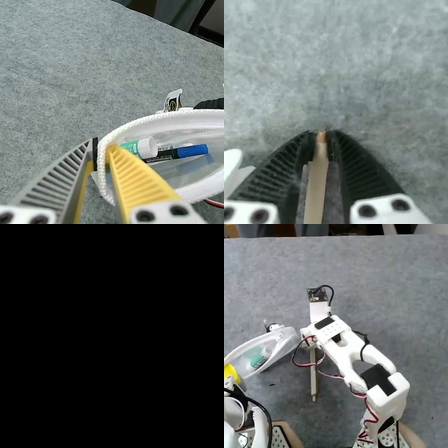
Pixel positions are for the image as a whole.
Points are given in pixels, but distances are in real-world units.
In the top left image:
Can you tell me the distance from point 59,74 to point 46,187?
1.004 ft

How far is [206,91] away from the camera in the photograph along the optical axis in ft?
1.416

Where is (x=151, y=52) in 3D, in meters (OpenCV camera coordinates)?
(0.085, -0.129, 0.455)

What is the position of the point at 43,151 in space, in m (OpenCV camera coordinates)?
(-0.098, 0.056, 0.303)

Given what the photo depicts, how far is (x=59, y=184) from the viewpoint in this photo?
0.304ft

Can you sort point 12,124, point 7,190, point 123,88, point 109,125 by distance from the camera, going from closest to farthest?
point 7,190 < point 12,124 < point 109,125 < point 123,88

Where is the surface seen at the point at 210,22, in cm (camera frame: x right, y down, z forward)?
(69.5, -63.2, 150.5)

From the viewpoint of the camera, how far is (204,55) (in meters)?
0.488

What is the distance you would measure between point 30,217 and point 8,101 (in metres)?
0.296

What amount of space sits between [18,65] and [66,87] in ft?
0.304

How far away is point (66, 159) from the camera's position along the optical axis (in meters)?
0.113

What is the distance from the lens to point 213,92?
434mm

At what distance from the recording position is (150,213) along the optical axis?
0.246 ft

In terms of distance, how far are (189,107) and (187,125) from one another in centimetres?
27.0

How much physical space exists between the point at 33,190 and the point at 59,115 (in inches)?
9.99

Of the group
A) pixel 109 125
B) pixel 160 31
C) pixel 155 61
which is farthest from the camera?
pixel 160 31

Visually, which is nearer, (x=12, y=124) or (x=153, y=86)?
(x=12, y=124)

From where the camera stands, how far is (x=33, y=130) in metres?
0.314

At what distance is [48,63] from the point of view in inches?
14.97

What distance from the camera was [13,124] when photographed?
1.024ft

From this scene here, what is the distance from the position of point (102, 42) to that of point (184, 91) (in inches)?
7.54

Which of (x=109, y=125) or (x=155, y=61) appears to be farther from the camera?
(x=155, y=61)

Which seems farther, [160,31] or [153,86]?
[160,31]
